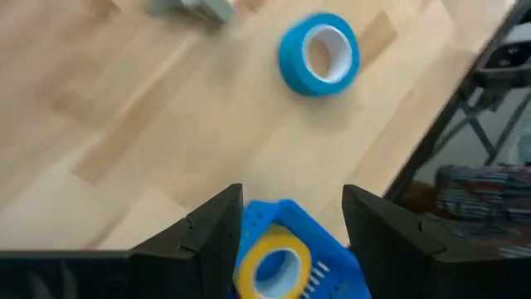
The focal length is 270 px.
1. Is the light blue tape roll at pixel <323, 26> to the gripper's left or to its right?
right
2. fingertips to the basket at pixel <336, 281>, full move in tool frame pls
In cm, please.
4.4 to the right / 11.3 down / 6.7 forward
3. Fingertips to the yellow tape roll at pixel <284, 286>: how far, in cm? Just the number.
13.6
